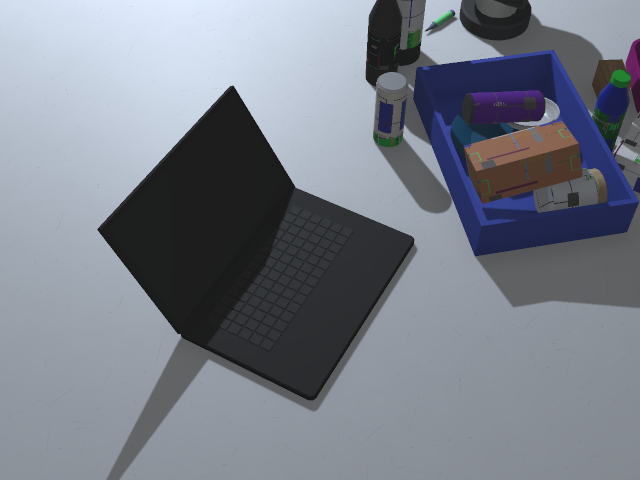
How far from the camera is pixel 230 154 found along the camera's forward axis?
145.4 centimetres

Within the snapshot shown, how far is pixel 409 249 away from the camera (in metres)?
1.485

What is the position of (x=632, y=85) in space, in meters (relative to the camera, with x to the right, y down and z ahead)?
(0.585, -0.289, 1.736)

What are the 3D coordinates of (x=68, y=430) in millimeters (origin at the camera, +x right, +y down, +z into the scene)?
(-349, 264, 1287)

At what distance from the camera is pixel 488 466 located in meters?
1.257

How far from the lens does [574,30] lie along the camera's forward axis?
6.084 ft

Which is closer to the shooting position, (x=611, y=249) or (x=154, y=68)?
(x=611, y=249)

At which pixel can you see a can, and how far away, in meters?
(390, 109), 1.567 meters

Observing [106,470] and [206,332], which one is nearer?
[106,470]

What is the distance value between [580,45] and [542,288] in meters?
0.616

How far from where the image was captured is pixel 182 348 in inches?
54.06

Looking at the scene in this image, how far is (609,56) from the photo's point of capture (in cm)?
180.4

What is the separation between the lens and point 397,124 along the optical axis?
1597 mm

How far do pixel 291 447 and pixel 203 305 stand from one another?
0.267 m

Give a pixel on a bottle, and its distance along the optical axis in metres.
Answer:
(612, 107), 1.544 metres

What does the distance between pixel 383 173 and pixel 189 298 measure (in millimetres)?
423

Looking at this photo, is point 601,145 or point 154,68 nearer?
point 601,145

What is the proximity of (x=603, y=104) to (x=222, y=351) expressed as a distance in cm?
75.4

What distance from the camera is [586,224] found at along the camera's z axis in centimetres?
148.1
